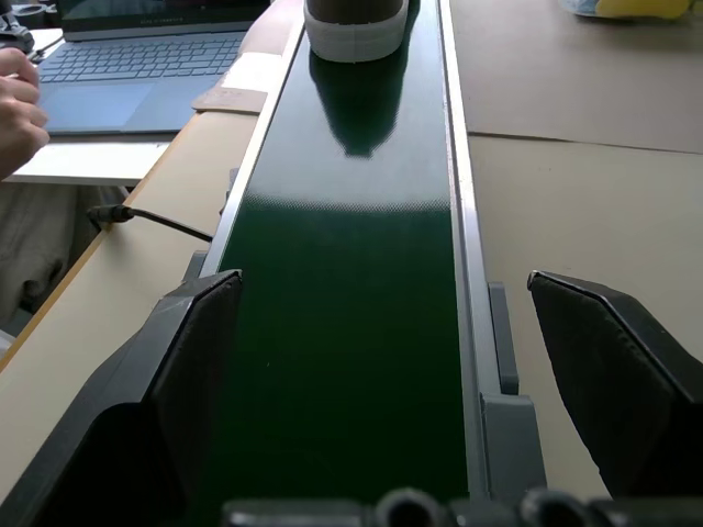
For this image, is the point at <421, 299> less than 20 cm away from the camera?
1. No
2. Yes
2
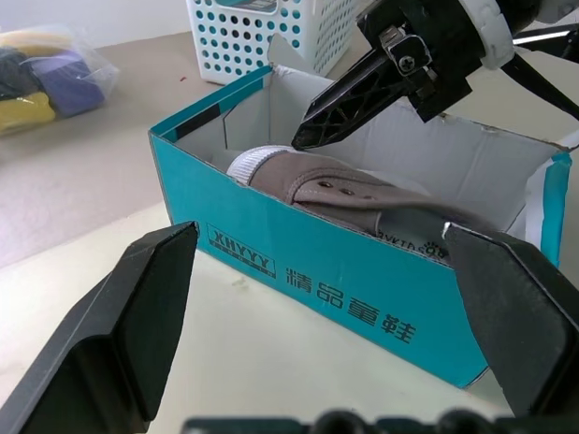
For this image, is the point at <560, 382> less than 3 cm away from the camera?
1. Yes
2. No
2
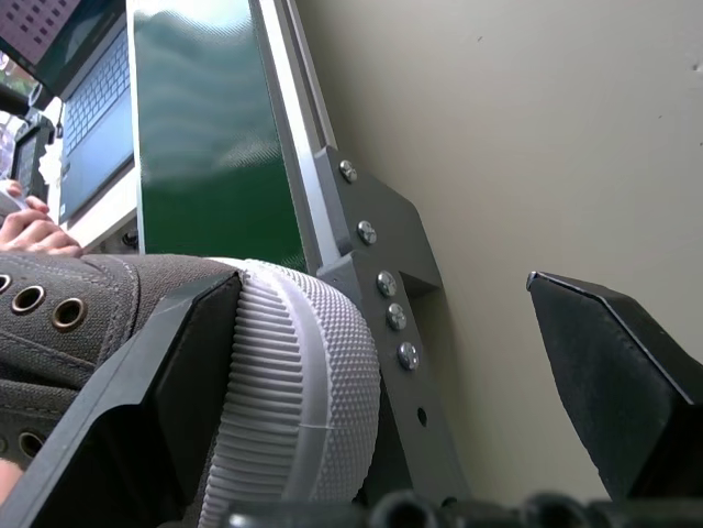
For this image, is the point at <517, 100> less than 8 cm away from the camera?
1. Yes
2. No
2
